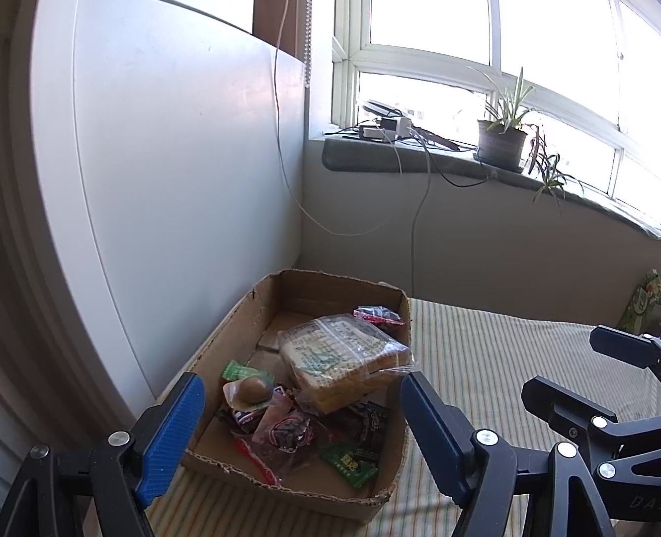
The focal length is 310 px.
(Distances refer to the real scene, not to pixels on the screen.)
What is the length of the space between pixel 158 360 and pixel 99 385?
7.6 centimetres

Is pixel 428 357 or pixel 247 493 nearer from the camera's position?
pixel 247 493

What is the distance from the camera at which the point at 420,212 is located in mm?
721

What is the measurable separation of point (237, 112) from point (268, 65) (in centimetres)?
14.4

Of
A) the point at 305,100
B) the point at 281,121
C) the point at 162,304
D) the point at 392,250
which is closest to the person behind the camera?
the point at 162,304

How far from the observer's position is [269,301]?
1.203ft

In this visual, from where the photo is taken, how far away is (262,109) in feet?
1.47

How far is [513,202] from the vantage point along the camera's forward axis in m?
0.66

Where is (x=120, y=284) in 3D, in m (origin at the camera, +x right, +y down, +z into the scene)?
(-0.174, 0.010, 0.212)

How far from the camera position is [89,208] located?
0.546 ft

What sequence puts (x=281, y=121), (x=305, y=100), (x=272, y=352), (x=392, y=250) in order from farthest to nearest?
(x=392, y=250) > (x=305, y=100) > (x=281, y=121) > (x=272, y=352)

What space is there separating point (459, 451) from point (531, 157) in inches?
33.01

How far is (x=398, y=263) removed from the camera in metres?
0.79

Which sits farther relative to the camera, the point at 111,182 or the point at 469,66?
the point at 469,66

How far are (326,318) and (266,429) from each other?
13.2 centimetres

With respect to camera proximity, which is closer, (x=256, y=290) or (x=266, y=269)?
(x=256, y=290)

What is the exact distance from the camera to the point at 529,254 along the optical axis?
2.300 feet

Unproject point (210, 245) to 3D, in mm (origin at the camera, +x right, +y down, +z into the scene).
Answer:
(-150, -31, 365)

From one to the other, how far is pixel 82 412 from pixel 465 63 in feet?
5.61

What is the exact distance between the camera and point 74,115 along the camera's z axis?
0.13 metres

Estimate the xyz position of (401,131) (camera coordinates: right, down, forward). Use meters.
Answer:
(0.185, -0.348, 0.710)

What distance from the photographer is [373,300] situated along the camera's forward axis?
0.37 m

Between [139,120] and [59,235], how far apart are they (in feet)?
0.39
